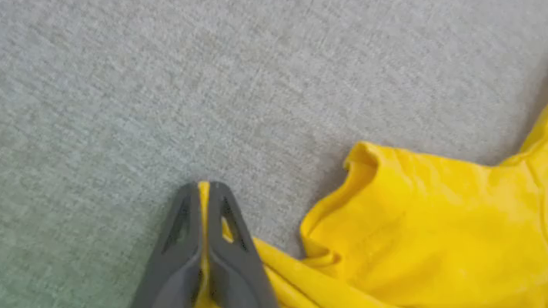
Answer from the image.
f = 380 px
For the spot at pixel 476,150 versus the spot at pixel 160,161, the deeper object is the spot at pixel 476,150.
The spot at pixel 135,167 lies at a distance from the spot at pixel 476,150 of about 11.8 cm.
In this image, the depth of the spot at pixel 144,279 is roughly 6.9 cm.
In terms of distance to the camera, between the spot at pixel 130,176 and the spot at pixel 413,155 the larger belongs to the spot at pixel 413,155.
The photo places the spot at pixel 135,167 at a depth of 8.9 cm.
